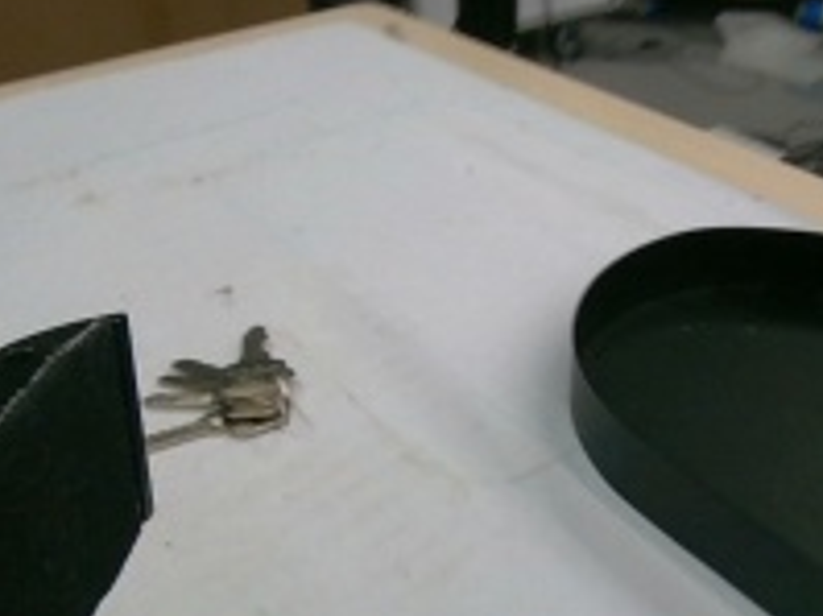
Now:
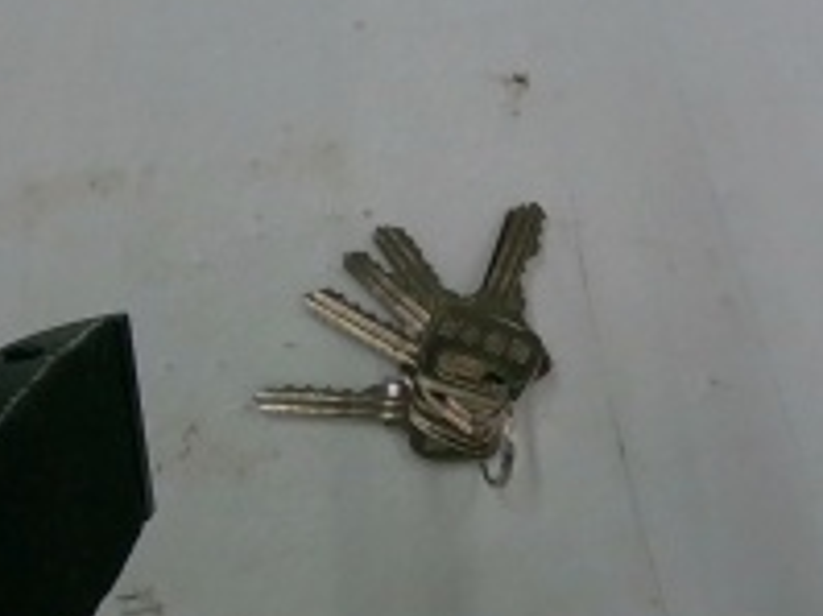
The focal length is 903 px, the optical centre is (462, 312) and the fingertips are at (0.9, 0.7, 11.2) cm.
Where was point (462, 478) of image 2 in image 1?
[268, 437]
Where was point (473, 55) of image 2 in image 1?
[196, 288]
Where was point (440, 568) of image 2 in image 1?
[272, 473]
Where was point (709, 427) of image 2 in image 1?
[391, 373]
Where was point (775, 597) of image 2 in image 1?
[457, 418]
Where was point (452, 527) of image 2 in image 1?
[272, 455]
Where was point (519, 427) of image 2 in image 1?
[288, 407]
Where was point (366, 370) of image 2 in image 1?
[191, 415]
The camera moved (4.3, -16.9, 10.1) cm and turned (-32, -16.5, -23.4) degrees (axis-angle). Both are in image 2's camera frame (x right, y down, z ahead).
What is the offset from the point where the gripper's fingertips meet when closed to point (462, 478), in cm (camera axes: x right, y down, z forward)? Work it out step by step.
Match in image 1: (268, 437)
Lens distortion: small
With the camera's turn undone = (268, 437) rotated by (32, 16.5, 23.4) degrees = (600, -120)
Parallax in y = -120 - 478 = -598 px
Pixels from centre = -120 - 312 = -432 px
Depth = (focal length * move down - pixels from centre * move ahead) / parallax = (903 * (-16.9) - (-432) * 10.1) / (-598) = (-15260.7 - (-4363.2)) / (-598) = -10897.5 / (-598) = 18.2 cm
Right of the camera = (x - centre x) * depth / focal length = (462 - 462) * 18.2 / 903 = 0.0 cm
Down from the camera = (y - centre y) * depth / focal length = (478 - 312) * 18.2 / 903 = 3.3 cm
Offset = (right, down, depth) - fingertips = (0.0, 3.3, 18.2) - (0.9, 0.7, 11.2) = (-0.9, 2.6, 7.0) cm
Between the fingers? no
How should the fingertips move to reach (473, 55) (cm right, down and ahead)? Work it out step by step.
Match in image 1: (196, 288)
Lens distortion: small
With the camera's turn undone = (196, 288) rotated by (32, 16.5, 23.4) degrees = (590, -336)
Parallax in y = -336 - 55 = -391 px
Pixels from centre = -336 - 312 = -648 px
Depth = (focal length * move down - pixels from centre * move ahead) / parallax = (903 * (-16.9) - (-648) * 10.1) / (-391) = (-15260.7 - (-6544.8)) / (-391) = -8715.9 / (-391) = 22.3 cm
Right of the camera = (x - centre x) * depth / focal length = (473 - 462) * 22.3 / 903 = 0.3 cm
Down from the camera = (y - centre y) * depth / focal length = (55 - 312) * 22.3 / 903 = -6.3 cm
Offset = (right, down, depth) - fingertips = (0.3, -6.3, 22.3) - (0.9, 0.7, 11.2) = (-0.6, -7.0, 11.1) cm
Between the fingers? no
